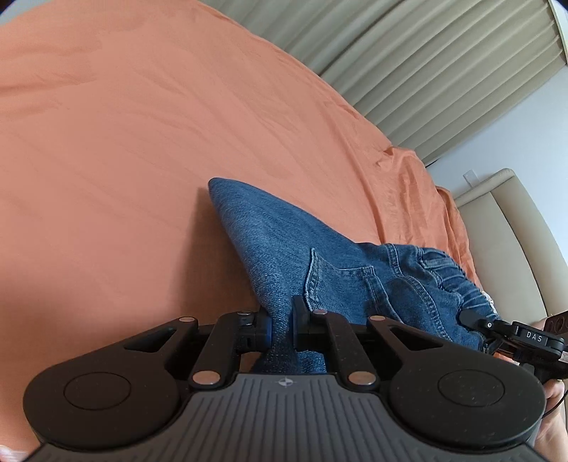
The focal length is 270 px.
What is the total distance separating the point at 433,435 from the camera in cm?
3.7

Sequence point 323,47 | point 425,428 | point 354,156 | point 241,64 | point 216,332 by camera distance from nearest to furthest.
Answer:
1. point 425,428
2. point 216,332
3. point 241,64
4. point 354,156
5. point 323,47

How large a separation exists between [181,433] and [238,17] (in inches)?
59.32

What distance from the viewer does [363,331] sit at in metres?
0.094

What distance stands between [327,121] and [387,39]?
3.461 ft

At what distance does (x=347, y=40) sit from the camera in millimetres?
1105

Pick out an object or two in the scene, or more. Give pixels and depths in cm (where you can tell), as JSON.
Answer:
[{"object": "bed", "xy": [141, 124]}, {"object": "cream headboard", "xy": [504, 227], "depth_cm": 119.4}, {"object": "back pocket", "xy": [340, 284]}, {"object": "jeans", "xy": [284, 248]}]

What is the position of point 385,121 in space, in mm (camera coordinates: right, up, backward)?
(684, 819, -1578)

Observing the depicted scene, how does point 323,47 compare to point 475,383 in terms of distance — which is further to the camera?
point 323,47

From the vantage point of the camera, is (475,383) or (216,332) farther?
(216,332)

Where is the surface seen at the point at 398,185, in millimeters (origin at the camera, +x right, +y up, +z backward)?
(369, 183, -793)

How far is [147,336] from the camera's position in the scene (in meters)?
0.081

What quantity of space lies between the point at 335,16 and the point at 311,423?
5.048 ft

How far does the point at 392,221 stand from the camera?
0.576 m

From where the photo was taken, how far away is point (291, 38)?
3.585 ft

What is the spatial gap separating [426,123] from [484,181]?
0.572 m

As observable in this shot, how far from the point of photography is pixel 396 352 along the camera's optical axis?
0.231 feet

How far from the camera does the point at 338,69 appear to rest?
1.276 meters
